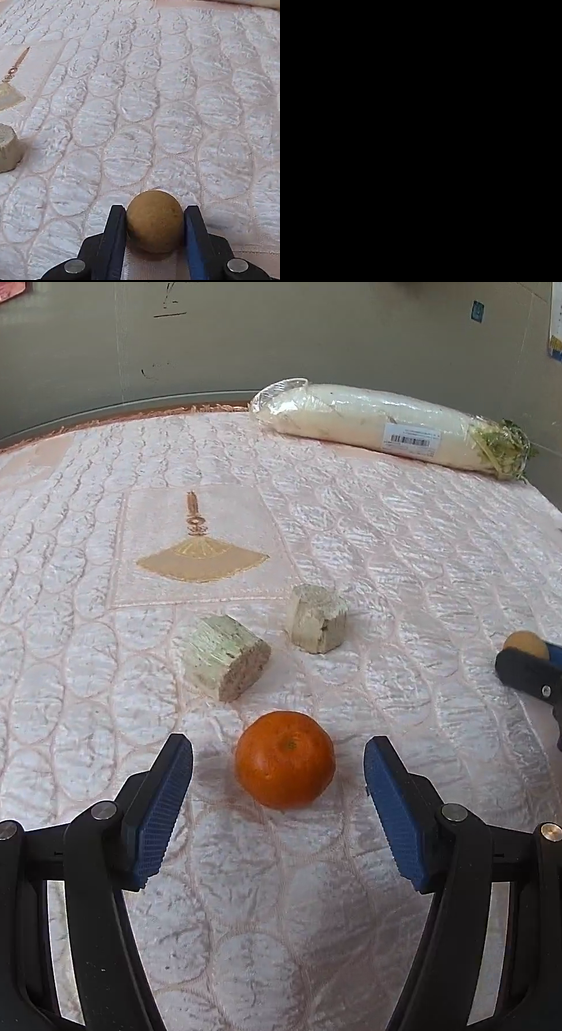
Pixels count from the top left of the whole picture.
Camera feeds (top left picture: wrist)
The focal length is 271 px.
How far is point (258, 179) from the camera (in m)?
0.136
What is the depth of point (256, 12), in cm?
25.4
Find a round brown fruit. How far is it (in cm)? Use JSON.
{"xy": [155, 221], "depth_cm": 10.9}
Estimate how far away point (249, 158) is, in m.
0.145
